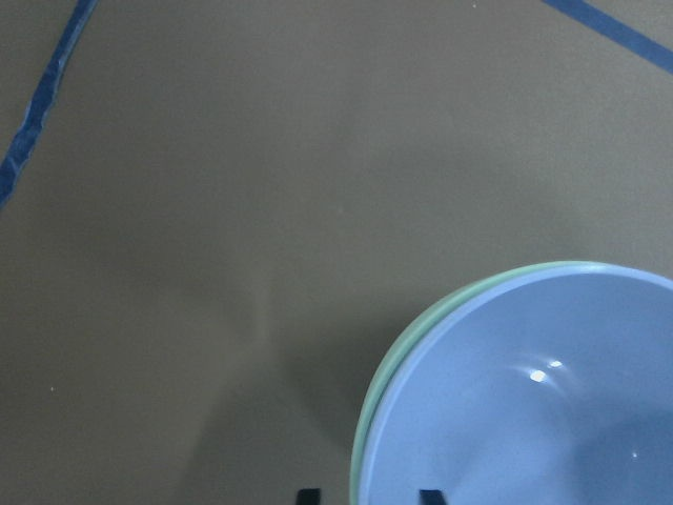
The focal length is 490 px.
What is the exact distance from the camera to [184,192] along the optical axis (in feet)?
0.721

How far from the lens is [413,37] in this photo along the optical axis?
226 millimetres

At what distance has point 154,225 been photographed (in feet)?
0.719

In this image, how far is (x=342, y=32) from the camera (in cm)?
22.3

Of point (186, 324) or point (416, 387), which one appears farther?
point (186, 324)

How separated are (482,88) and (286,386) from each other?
0.547 feet

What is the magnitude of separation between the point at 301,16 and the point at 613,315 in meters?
0.183

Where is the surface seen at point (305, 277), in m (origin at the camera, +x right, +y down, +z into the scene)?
(-0.015, 0.010, 0.226)

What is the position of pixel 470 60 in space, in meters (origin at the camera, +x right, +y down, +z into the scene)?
(0.062, -0.091, 0.229)

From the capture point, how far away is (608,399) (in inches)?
8.17

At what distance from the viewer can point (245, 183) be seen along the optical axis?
22.2cm

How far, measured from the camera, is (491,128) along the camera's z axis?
0.758 ft

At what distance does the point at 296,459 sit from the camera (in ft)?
0.751

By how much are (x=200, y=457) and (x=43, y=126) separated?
163mm

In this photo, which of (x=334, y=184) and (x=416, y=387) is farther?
(x=334, y=184)

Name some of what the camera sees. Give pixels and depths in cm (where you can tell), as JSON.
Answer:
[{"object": "blue bowl", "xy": [547, 421], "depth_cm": 21.3}, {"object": "green bowl", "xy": [363, 437]}]

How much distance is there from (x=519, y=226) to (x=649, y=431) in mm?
103

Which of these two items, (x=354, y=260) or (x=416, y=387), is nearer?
(x=416, y=387)
